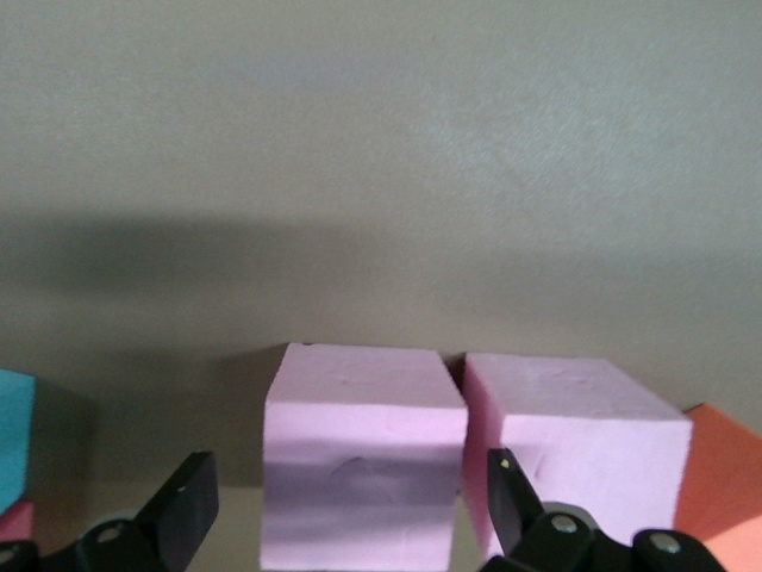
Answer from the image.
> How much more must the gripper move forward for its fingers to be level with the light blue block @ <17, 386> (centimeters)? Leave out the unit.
2.5
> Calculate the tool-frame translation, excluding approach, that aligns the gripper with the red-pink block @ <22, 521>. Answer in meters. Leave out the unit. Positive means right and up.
[-0.150, -0.048]
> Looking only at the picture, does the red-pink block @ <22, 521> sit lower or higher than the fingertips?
Lower.
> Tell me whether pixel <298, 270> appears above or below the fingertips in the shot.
Above.
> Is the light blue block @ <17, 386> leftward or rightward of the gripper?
left
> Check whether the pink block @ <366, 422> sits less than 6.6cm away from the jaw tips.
Yes.
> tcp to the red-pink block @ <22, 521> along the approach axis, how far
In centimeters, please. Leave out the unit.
3.6
